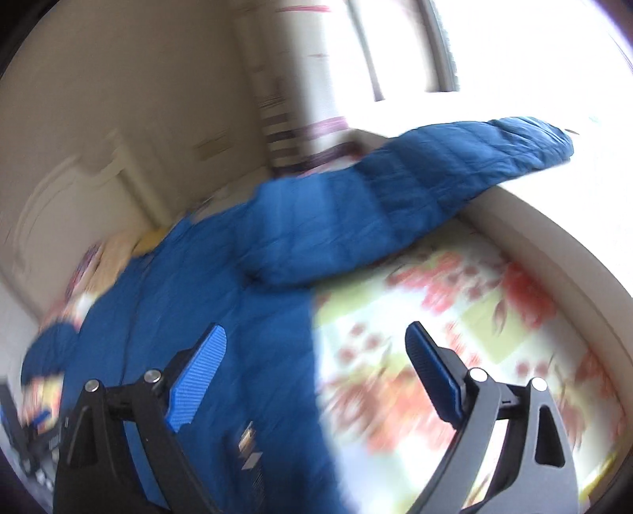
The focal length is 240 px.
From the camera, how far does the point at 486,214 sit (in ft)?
0.739

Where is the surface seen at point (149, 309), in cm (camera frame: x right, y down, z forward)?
(-26.8, 8.0, 32.4)

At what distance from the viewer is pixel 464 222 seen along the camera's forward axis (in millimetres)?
266

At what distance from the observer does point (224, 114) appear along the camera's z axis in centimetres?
85.2

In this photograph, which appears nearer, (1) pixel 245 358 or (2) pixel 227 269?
(1) pixel 245 358

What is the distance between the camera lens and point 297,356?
19.7 centimetres

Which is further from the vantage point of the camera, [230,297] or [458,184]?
[230,297]

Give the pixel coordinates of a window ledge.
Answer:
[554, 245]

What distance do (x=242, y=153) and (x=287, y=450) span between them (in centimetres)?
108.9

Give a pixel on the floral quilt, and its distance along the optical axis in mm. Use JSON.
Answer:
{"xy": [455, 336], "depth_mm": 184}

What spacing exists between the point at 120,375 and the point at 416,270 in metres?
0.425

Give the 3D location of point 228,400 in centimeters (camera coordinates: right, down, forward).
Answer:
(-7.9, 12.8, 18.6)

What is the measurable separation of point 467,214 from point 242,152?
98.2cm

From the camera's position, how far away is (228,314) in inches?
10.08

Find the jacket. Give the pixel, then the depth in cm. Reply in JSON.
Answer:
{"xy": [222, 301], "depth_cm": 27.6}

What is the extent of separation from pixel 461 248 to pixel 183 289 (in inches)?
14.83

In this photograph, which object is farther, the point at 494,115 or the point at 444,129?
the point at 494,115

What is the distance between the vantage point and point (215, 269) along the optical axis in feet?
1.075

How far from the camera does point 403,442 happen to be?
141 mm

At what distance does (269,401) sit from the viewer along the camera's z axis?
0.178m
